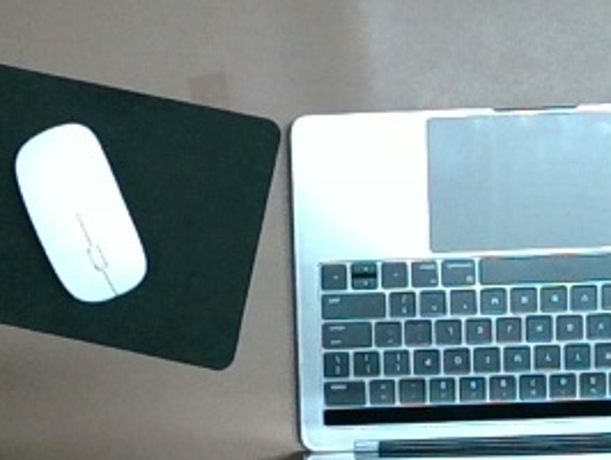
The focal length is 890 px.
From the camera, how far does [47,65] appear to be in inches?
21.71

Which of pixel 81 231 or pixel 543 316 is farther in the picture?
pixel 543 316

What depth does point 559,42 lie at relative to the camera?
56.9 cm

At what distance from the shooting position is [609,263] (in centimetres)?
57.0

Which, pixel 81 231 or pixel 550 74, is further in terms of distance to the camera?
pixel 550 74

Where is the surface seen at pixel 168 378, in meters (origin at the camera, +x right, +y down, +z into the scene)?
(-0.088, 0.094, 0.560)

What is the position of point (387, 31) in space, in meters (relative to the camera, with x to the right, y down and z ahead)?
(0.050, -0.124, 0.564)

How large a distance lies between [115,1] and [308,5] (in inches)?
4.76

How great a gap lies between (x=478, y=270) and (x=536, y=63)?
0.438ft

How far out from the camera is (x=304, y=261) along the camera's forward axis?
1.835 feet

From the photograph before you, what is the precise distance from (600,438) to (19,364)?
1.216 feet

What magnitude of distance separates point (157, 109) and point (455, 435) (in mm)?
278

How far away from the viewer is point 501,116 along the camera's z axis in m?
0.564

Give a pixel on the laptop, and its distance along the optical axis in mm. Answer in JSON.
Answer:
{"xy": [538, 336], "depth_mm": 568}

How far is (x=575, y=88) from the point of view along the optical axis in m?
0.571

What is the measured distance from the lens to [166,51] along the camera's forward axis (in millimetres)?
556

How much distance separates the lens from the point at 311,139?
21.96 inches
